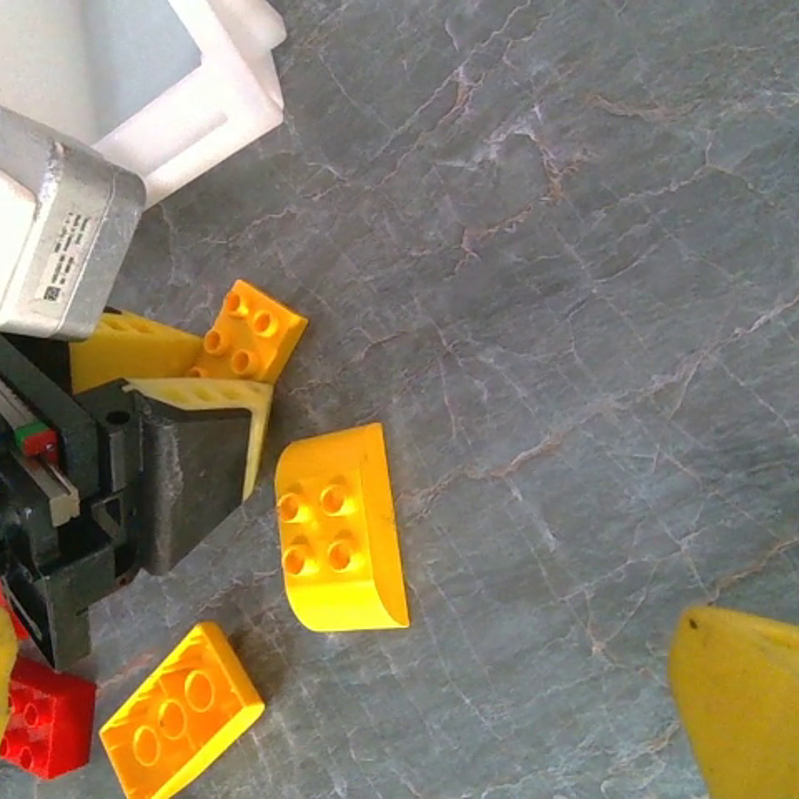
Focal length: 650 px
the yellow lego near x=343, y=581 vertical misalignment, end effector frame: down 2.3 inches
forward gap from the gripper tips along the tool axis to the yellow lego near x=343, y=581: 3.0 inches
